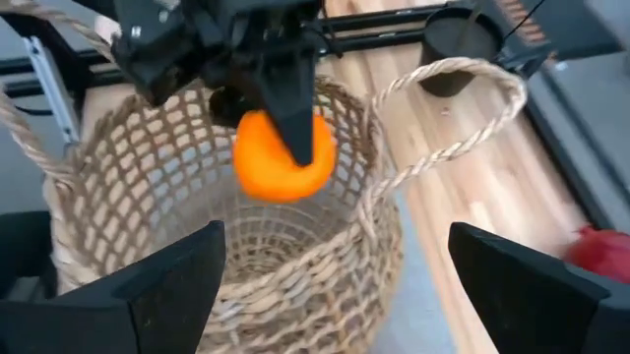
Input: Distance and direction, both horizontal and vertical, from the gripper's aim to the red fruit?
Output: Right by 0.325 meters and down by 0.158 meters.
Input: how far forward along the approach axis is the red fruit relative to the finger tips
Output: ~0.223 meters.
